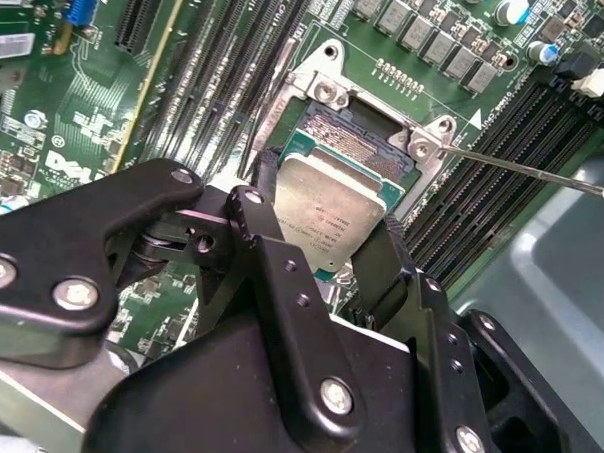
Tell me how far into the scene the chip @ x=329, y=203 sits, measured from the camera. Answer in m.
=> 0.146 m
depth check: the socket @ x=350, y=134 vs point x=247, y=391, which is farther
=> the socket @ x=350, y=134
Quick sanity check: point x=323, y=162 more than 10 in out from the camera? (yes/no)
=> no
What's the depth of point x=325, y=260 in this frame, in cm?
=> 16.0 cm
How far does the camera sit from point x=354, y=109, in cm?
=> 16.1 cm
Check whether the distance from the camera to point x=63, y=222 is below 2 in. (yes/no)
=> no
